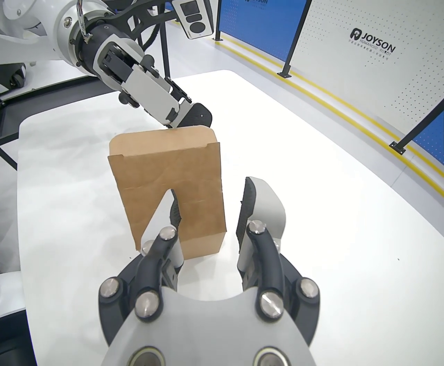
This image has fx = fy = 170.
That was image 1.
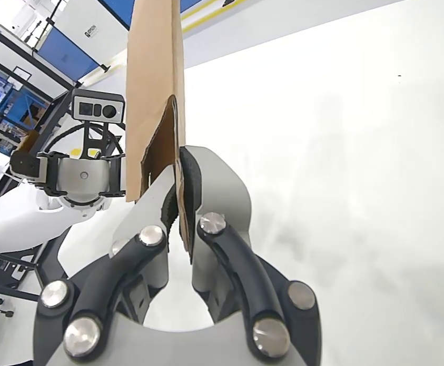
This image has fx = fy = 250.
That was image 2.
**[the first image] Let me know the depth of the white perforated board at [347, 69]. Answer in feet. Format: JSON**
{"result_ft": 4.7}

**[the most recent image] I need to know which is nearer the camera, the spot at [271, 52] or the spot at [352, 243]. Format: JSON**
{"result": "spot at [352, 243]"}

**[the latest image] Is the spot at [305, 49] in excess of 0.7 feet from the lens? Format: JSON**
{"result": true}

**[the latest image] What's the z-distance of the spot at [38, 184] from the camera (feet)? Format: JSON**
{"result_ft": 0.8}

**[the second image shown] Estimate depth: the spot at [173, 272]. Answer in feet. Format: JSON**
{"result_ft": 1.2}

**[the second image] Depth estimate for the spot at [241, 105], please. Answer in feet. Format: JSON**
{"result_ft": 1.5}

